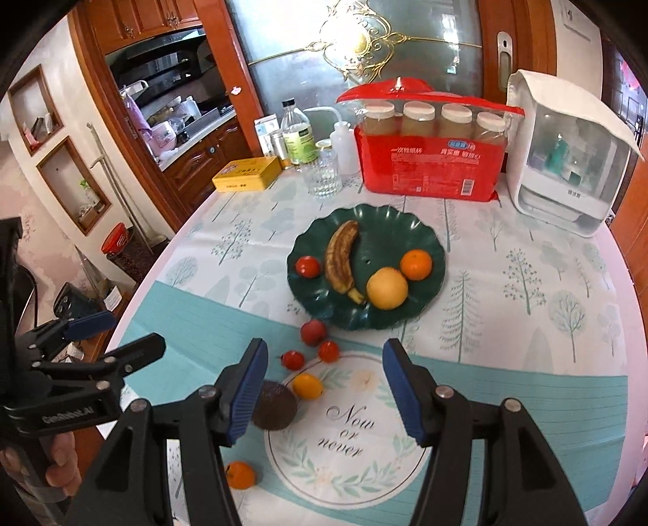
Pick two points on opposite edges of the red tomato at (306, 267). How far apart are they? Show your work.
True span: about 3.9 cm
Endpoints: (294, 267), (320, 267)
Apparent span = 320 - 294 = 26 px
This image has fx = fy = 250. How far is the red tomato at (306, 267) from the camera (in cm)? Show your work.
Distance from the camera = focal length * true span / apparent span = 250 * 3.9 / 26 = 37.5 cm
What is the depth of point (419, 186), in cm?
43.8
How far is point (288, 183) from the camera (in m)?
0.587
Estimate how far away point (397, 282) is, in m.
0.299
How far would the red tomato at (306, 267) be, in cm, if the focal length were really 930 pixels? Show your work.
Distance from the camera = focal length * true span / apparent span = 930 * 3.9 / 26 = 139.5 cm
